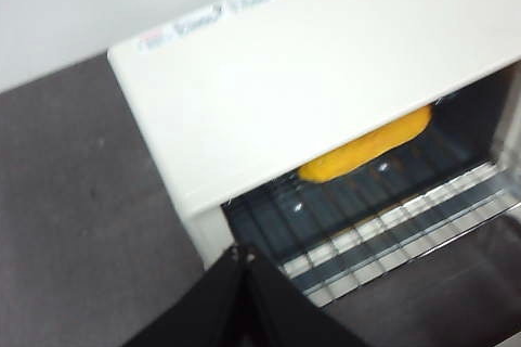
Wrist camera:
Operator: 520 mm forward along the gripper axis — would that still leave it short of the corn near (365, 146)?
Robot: no
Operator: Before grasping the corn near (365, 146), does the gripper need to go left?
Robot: no
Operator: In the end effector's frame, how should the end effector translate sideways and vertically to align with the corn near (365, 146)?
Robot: right: 92 mm; down: 51 mm
